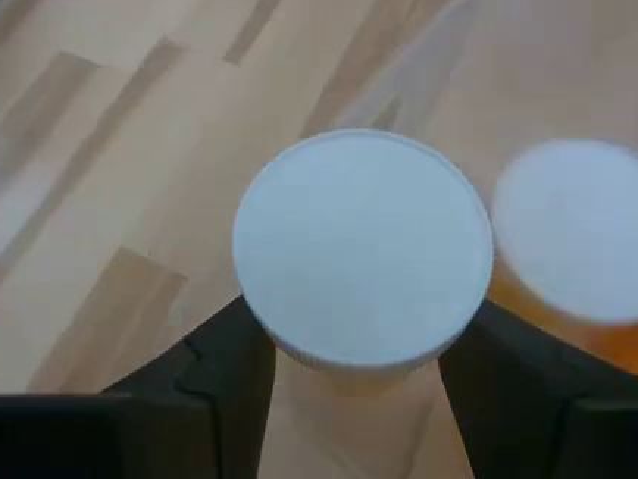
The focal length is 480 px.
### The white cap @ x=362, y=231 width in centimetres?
~4.2 centimeters

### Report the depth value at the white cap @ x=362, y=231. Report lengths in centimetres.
~7.9 centimeters

